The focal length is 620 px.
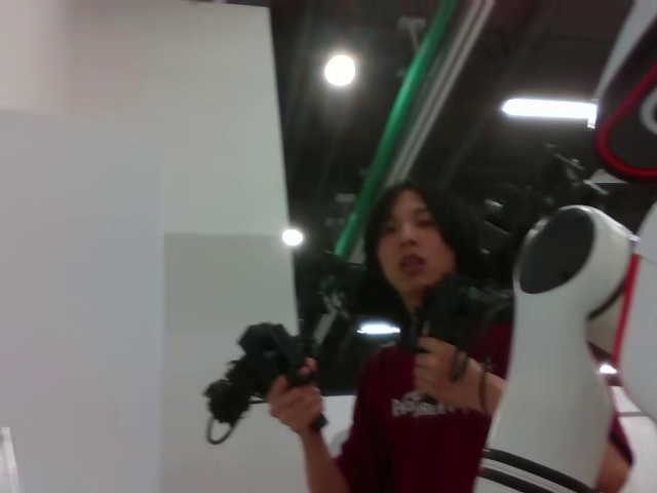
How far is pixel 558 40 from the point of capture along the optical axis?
3851 mm

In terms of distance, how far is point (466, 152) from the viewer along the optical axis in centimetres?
451.6

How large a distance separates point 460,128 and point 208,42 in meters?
2.448

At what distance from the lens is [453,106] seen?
4256mm

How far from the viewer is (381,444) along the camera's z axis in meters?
1.163

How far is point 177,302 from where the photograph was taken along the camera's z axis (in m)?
1.928

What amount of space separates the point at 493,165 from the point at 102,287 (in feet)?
13.843

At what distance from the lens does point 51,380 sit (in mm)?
740

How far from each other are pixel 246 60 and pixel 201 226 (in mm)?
785

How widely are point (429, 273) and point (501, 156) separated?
144.35 inches

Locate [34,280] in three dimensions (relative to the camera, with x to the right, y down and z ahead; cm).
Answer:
(-36.1, 3.9, 79.4)

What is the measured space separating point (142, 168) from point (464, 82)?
137.70 inches

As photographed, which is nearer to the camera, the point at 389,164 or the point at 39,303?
the point at 39,303

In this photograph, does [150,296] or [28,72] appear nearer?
[150,296]

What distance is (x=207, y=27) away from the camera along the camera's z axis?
249.8 centimetres

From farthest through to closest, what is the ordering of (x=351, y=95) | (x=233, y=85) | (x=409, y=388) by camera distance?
(x=351, y=95)
(x=233, y=85)
(x=409, y=388)

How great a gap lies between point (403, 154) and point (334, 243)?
2.051 meters

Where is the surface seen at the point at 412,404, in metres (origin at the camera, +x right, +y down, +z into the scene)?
(0.163, 0.278, 1.129)

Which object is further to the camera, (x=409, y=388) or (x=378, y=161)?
(x=378, y=161)

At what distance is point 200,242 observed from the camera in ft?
6.694

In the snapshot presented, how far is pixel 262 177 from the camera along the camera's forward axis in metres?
2.217

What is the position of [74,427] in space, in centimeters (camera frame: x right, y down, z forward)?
(-28.2, 20.4, 72.1)

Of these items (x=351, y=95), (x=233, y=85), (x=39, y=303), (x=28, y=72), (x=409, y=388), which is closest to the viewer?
(x=39, y=303)
